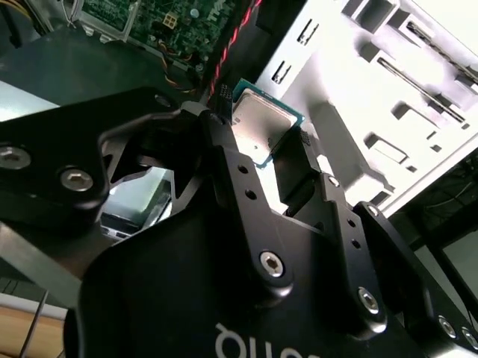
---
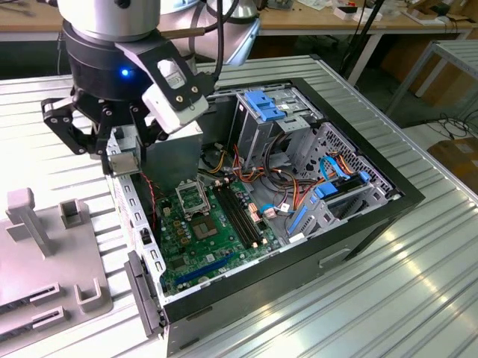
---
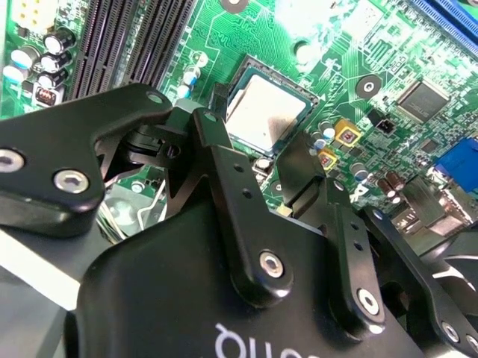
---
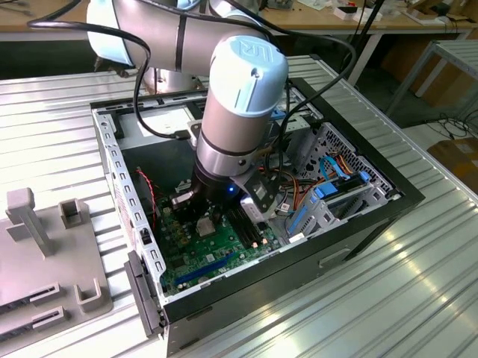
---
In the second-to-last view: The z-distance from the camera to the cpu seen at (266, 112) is 14.5 cm.
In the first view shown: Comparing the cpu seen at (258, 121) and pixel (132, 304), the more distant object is the cpu seen at (258, 121).
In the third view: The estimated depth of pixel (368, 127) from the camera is 15.7 cm.
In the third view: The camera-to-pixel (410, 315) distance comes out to 9.5 cm.
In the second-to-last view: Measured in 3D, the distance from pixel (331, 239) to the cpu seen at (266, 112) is 7.4 cm.
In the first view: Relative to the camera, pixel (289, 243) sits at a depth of 8.7 cm.
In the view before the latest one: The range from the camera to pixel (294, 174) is 14.0 cm.
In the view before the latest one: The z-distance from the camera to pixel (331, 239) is 9.4 cm.
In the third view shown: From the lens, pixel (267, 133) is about 15.3 cm away.
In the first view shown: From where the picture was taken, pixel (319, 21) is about 13.6 cm away.
